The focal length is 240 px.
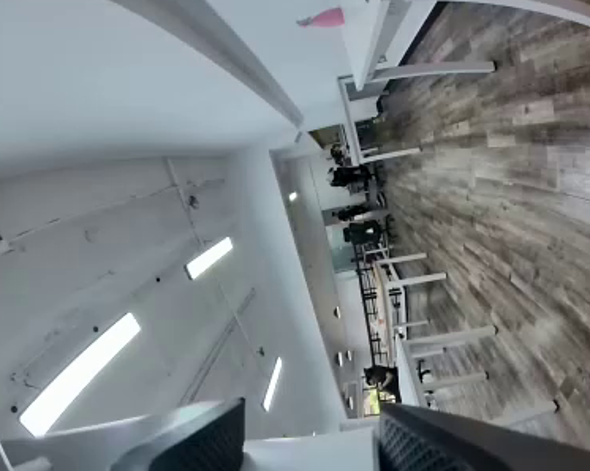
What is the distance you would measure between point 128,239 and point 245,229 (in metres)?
2.417

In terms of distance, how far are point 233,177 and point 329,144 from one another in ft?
9.779

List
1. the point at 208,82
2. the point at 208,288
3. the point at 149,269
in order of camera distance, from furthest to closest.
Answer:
1. the point at 208,288
2. the point at 149,269
3. the point at 208,82

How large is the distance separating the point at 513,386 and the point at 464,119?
67.62 inches

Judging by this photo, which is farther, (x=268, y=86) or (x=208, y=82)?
(x=268, y=86)

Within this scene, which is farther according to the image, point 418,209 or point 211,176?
point 211,176

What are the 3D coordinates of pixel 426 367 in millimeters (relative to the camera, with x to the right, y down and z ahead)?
(2136, 2071, 3167)

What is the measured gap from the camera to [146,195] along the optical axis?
2.408 metres

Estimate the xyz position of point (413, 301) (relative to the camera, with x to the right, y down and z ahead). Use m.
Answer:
(2.080, 1.095, 3.802)

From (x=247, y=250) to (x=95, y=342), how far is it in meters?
3.468

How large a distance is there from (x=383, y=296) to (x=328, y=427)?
6276mm

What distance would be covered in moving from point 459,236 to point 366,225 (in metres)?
3.176

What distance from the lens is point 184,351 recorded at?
2712 millimetres

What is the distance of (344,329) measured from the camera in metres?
6.363

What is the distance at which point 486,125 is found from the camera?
1.100 meters

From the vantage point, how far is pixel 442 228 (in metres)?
2.115

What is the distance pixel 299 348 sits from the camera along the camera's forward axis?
203.88 inches

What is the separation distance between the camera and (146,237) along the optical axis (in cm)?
256.0

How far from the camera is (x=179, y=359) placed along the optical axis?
2583 millimetres

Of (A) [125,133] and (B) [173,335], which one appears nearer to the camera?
(A) [125,133]

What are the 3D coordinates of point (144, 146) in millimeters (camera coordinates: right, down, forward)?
(-1419, -893, 2127)

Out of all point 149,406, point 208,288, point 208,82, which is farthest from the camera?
point 208,288

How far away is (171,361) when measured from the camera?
8.068ft
